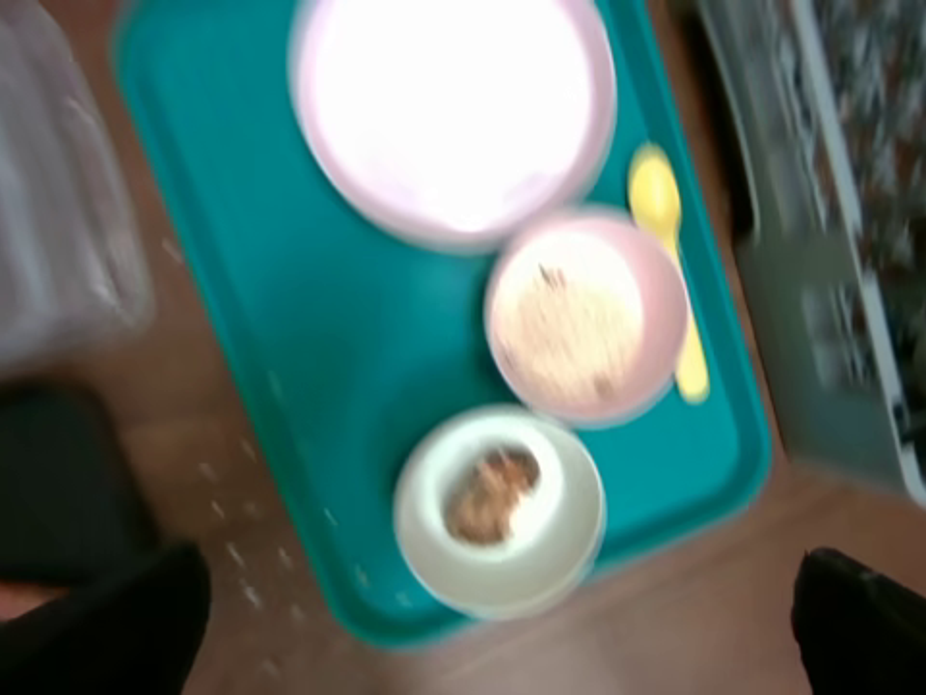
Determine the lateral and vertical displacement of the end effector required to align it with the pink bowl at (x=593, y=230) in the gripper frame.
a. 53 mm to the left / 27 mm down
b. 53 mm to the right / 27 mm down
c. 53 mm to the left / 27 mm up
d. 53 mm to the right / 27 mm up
b
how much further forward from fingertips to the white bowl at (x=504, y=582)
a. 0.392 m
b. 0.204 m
b
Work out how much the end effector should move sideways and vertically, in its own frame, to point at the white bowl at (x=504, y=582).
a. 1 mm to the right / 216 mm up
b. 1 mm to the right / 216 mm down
b
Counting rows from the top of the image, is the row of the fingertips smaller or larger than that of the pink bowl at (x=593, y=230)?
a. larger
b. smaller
a
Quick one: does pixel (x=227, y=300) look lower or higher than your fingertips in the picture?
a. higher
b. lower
a
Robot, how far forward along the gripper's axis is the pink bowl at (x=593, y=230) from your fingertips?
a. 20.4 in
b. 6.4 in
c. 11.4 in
c
